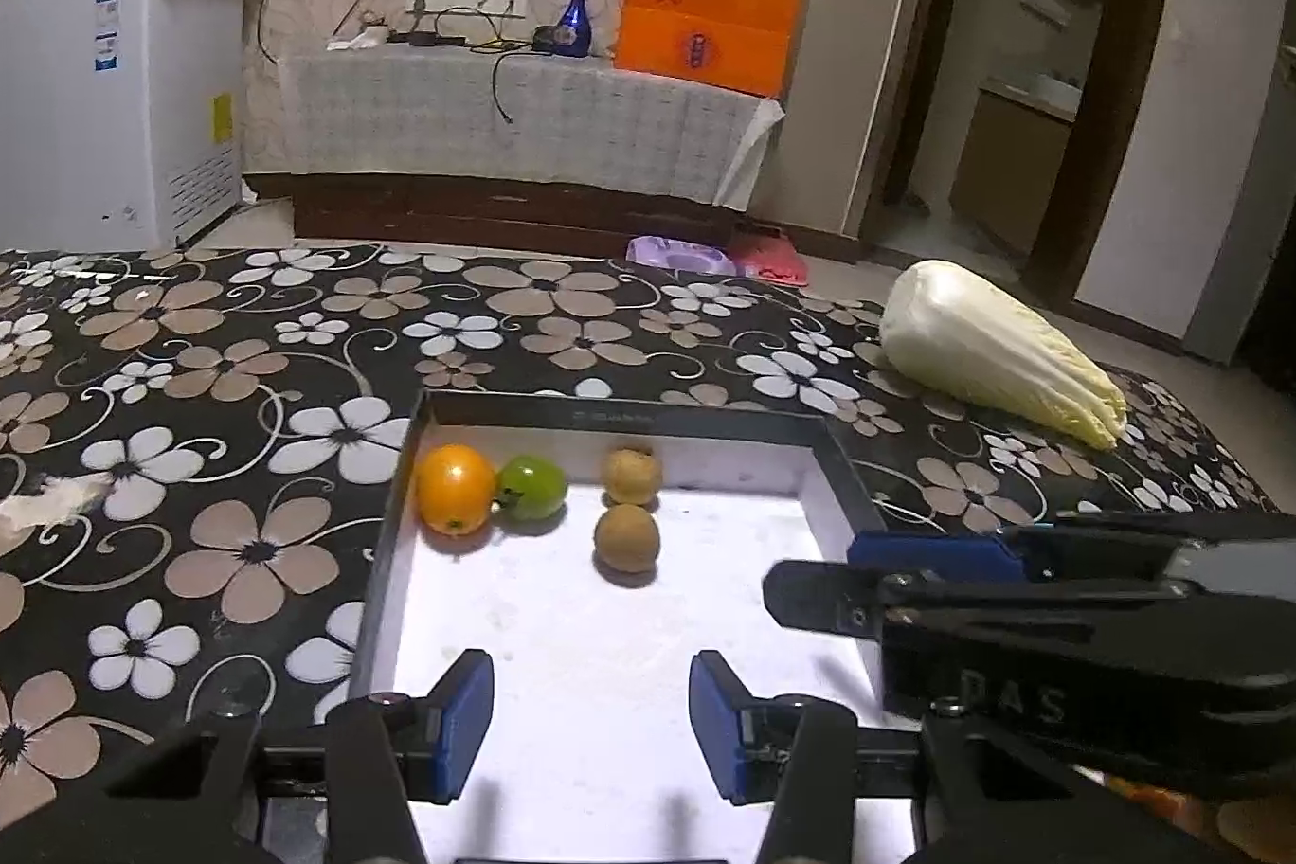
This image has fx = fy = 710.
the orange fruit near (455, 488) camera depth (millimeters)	257
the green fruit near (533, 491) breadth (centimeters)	3
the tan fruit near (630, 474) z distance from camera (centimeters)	29
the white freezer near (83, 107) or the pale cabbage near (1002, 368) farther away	white freezer
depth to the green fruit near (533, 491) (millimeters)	272
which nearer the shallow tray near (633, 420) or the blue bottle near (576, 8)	shallow tray
